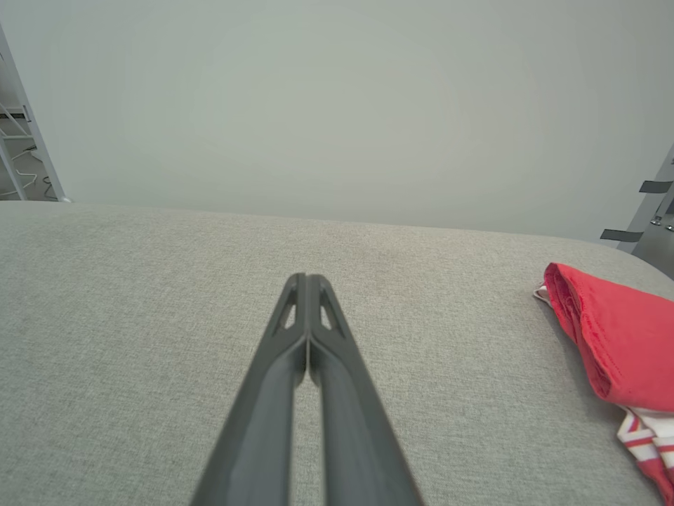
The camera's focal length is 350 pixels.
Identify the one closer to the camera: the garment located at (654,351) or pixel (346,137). The garment located at (654,351).
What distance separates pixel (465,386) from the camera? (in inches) Depth: 10.0 in.
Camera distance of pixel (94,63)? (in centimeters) It's roughly 58.6 cm from the lens.
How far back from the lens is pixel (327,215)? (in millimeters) Its depth is about 700 mm.
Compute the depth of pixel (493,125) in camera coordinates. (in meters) The camera is 0.574 m from pixel (493,125).
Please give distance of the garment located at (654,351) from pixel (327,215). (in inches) 20.6 in or so.
